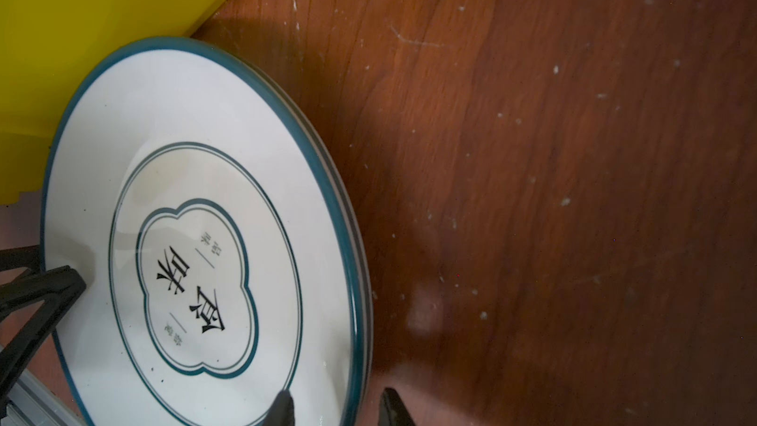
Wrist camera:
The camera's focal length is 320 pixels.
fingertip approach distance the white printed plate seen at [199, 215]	7.1 cm
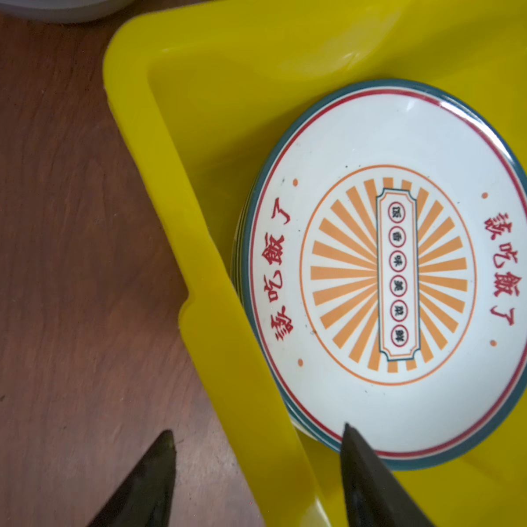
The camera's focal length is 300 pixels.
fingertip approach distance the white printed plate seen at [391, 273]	9.9 cm
